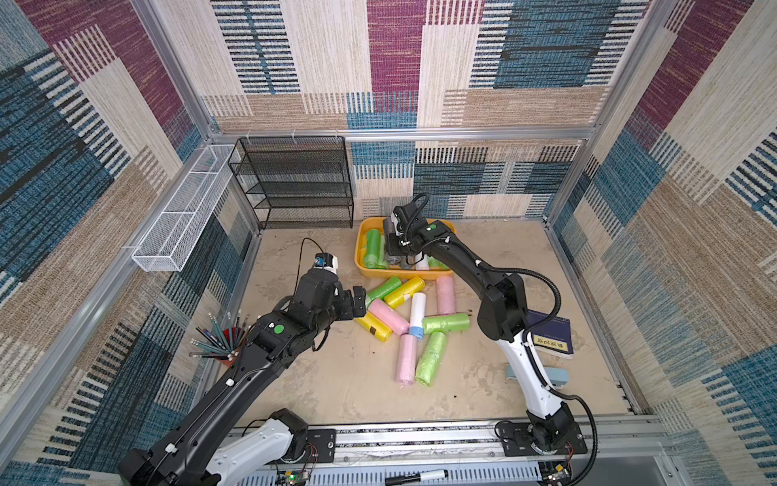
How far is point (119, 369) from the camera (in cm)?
63.9
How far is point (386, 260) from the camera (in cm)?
98.3
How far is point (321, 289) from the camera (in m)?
0.53
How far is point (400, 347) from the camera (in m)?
0.89
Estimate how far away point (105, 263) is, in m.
0.61
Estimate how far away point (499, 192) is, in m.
1.18
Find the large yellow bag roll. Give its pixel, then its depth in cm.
(362, 248), 109.4 cm
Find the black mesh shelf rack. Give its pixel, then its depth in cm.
(293, 179), 111.3 cm
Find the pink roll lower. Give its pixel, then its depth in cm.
(407, 343), 89.1 cm
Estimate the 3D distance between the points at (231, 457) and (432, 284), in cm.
70.9
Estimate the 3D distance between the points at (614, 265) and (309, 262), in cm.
98.6
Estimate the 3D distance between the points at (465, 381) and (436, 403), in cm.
10.0
